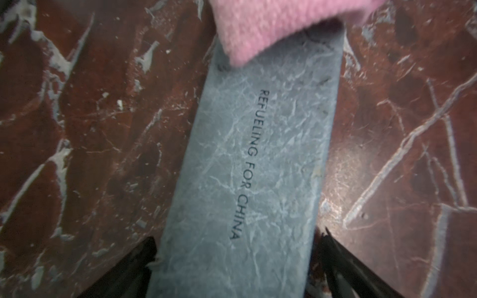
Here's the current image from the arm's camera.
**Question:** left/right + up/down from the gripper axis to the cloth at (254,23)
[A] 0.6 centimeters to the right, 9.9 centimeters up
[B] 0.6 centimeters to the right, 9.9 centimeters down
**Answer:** [A]

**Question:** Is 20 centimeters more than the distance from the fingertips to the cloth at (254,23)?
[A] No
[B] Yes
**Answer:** [B]

